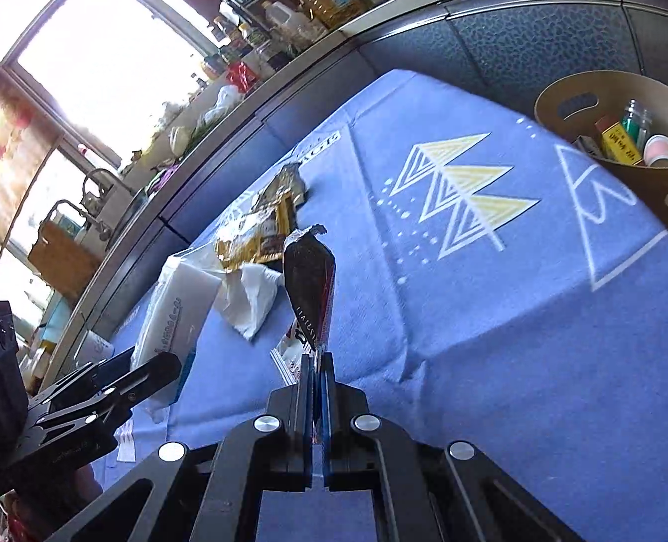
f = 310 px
**Let me know the depth of point (393, 50). In cm, please.**
63.1 centimeters

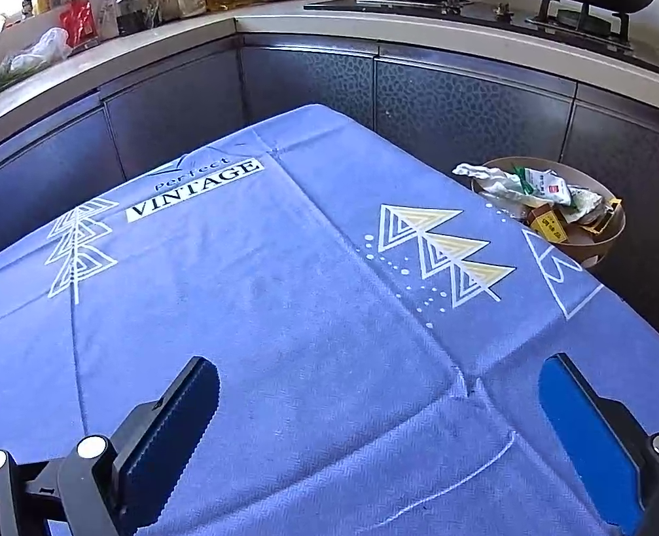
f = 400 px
**Let me know the depth of point (146, 361). In cm, please.**
28.0 centimeters

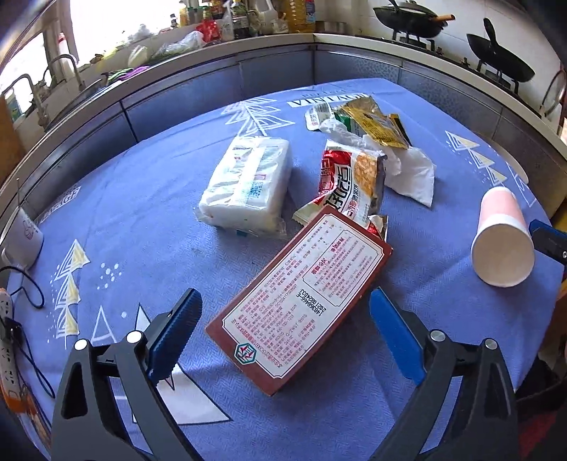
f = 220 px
**Let me know the depth of point (366, 343). In cm, please.**
12.8 centimeters

